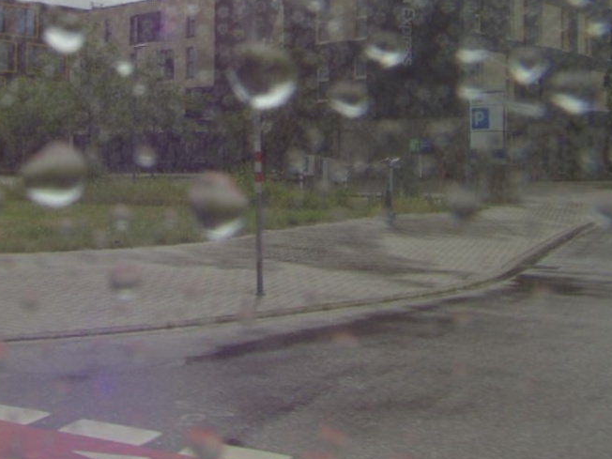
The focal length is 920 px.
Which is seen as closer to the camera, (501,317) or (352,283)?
(501,317)

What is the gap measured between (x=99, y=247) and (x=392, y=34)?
35878 mm

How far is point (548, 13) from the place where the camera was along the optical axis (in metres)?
52.0

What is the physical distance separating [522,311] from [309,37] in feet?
138

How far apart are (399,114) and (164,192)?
24039 mm

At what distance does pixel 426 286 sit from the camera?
11.0 metres

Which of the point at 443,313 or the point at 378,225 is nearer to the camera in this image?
the point at 443,313

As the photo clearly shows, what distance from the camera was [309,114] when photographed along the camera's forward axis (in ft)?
165

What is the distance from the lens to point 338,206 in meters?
24.1

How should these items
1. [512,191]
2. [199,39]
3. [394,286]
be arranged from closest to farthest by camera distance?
[394,286] < [512,191] < [199,39]

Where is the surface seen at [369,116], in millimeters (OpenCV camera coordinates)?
(3066, -5502, 47864)

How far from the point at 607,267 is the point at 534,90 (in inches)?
1535

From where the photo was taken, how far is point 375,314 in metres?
8.68

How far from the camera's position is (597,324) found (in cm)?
867

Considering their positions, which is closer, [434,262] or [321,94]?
[434,262]

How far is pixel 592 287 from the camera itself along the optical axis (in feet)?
38.0

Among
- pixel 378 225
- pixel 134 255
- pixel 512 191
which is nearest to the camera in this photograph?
pixel 134 255

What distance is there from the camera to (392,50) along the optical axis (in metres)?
47.0

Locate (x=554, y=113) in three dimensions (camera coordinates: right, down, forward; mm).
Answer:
(13133, -6180, 53026)

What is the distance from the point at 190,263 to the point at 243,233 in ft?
13.8

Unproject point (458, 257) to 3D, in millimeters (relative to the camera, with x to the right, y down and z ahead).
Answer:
(2106, 361, 13933)

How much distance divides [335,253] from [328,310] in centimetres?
517

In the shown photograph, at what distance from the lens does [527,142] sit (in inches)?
1983
